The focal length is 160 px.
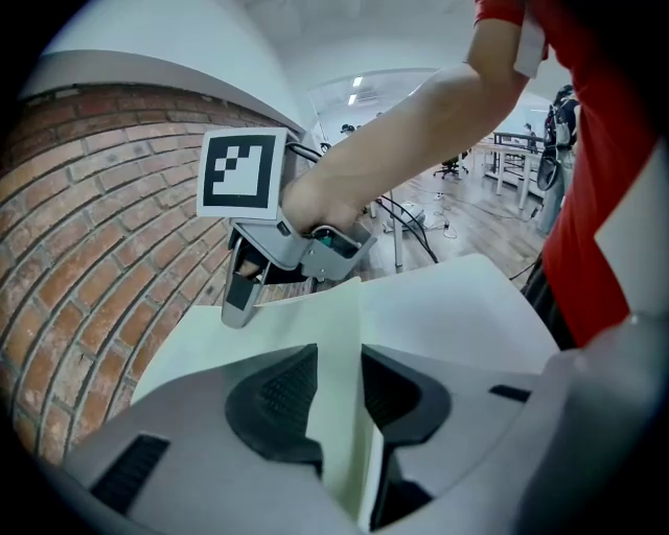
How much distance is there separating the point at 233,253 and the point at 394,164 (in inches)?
6.07

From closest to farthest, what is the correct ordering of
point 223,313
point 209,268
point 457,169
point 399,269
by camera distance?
1. point 223,313
2. point 209,268
3. point 399,269
4. point 457,169

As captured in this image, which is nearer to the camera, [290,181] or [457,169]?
[290,181]

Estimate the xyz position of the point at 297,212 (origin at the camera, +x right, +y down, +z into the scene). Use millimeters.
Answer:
(-31, -47, 126)

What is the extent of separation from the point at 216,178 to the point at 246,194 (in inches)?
1.06

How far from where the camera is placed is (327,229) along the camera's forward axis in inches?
5.61

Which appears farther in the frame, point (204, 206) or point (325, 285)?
point (325, 285)

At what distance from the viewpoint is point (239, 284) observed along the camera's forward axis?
0.421ft

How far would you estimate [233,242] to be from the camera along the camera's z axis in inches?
4.40

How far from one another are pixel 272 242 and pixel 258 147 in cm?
6.8

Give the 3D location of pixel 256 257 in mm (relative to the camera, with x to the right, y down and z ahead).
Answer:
(-67, -9, 128)

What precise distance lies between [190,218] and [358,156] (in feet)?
1.77

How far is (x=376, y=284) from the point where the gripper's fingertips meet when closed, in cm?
12.5

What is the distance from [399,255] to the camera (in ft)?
3.82

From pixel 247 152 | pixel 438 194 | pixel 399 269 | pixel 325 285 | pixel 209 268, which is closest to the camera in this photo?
pixel 247 152

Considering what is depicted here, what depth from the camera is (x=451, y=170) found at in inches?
97.31

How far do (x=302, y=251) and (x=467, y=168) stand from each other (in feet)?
13.45

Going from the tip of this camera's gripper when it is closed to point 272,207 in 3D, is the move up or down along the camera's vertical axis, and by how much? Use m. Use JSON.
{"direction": "up", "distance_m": 0.095}

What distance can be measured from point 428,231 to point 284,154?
5.502ft

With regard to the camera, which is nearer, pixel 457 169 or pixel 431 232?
pixel 431 232

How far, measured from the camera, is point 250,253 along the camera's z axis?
124mm

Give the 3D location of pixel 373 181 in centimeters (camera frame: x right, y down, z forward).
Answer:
(3.5, -7.7, 12.7)

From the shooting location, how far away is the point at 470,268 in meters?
0.18

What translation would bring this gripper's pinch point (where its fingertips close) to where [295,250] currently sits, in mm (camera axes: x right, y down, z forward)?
(-37, -67, 6)

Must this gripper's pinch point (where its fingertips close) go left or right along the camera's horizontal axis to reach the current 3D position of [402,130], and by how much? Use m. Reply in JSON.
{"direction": "right", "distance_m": 0.048}

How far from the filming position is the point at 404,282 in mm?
206

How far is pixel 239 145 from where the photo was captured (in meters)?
0.08
